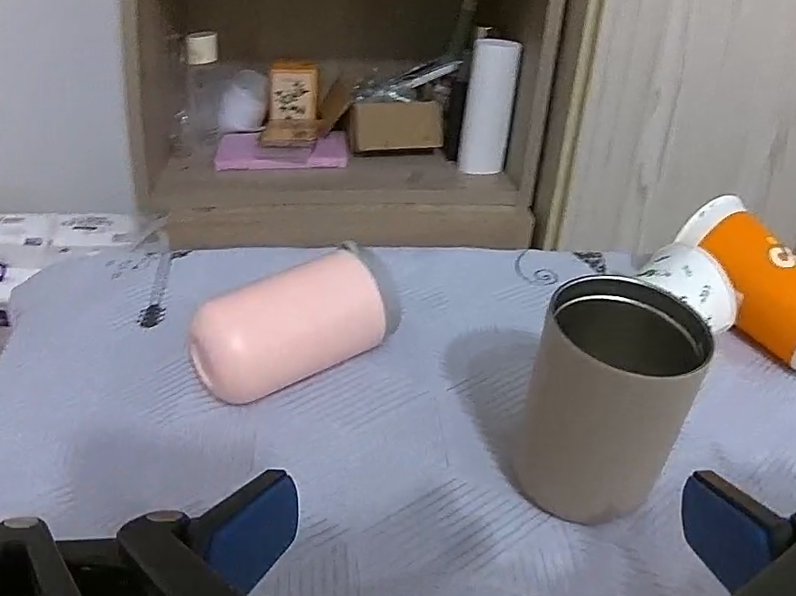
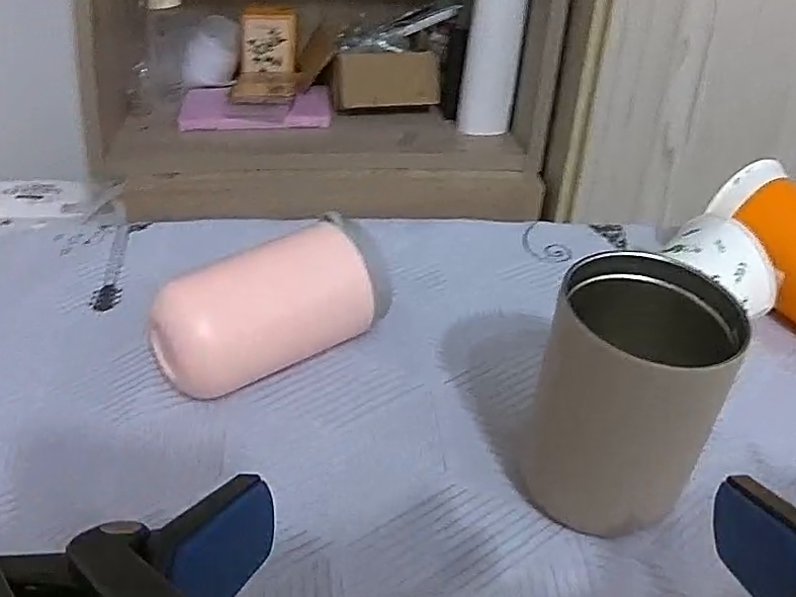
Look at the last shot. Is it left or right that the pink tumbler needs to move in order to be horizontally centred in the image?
right
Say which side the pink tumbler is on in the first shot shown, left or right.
left
